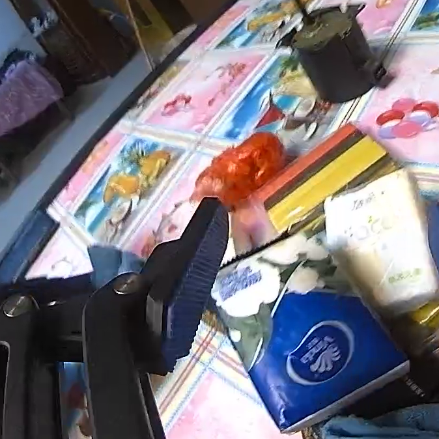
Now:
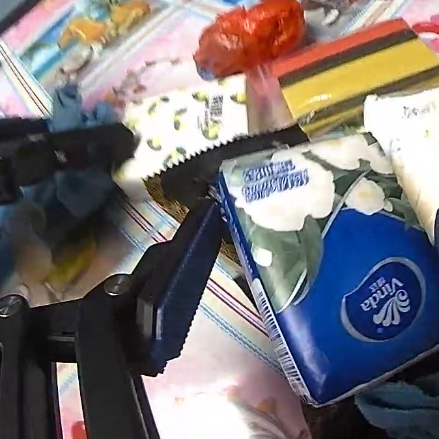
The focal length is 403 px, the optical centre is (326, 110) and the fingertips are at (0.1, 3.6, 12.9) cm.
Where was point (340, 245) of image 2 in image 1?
[285, 319]
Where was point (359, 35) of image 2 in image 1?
[324, 146]
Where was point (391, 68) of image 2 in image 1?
[347, 170]
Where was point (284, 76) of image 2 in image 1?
[267, 200]
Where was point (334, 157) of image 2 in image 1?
[280, 256]
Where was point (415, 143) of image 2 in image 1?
[363, 228]
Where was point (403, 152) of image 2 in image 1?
[355, 237]
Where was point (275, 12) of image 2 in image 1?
[249, 151]
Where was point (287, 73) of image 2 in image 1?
[269, 197]
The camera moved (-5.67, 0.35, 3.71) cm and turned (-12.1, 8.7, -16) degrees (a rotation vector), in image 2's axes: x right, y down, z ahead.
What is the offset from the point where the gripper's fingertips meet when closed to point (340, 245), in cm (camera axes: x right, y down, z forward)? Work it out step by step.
Same point in image 1: (285, 319)
Lens distortion: too large to triangulate
Estimated depth ≈ 10.1 cm
Right of the camera = (x - centre x) × depth / focal length = (340 - 326) × 10.1 / 403 = 0.4 cm
Down from the camera = (y - centre y) × depth / focal length = (245 - 110) × 10.1 / 403 = 3.4 cm
From the fingertips = (right, down, depth) - fingertips = (0.4, 3.4, 10.1) - (0.1, 3.6, 12.9) = (0.3, -0.2, -2.8) cm
Between the fingers? maybe
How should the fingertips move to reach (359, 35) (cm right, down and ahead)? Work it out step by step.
Same point in image 1: (324, 146)
Lens distortion: small
Corrected for the turn = (324, 146) rotated by (12.1, -8.7, 16) degrees = (265, 51)
Shift in x = 265 - 359 = -94 px
Pixels from centre = 265 - 326 = -61 px
Depth = (focal length × move right - pixels from centre × move ahead) / shift = (403 × (-5.67) - (-61) × 3.71) / (-94) = (-2285.01 - (-226.31)) / (-94) = -2058.7 / (-94) = 21.9 cm
Right of the camera ≈ 1.9 cm
Down from the camera ≈ -4.2 cm
From the fingertips = (right, down, depth) - fingertips = (1.9, -4.2, 21.9) - (0.1, 3.6, 12.9) = (1.8, -7.8, 9.0) cm
Between the fingers? no
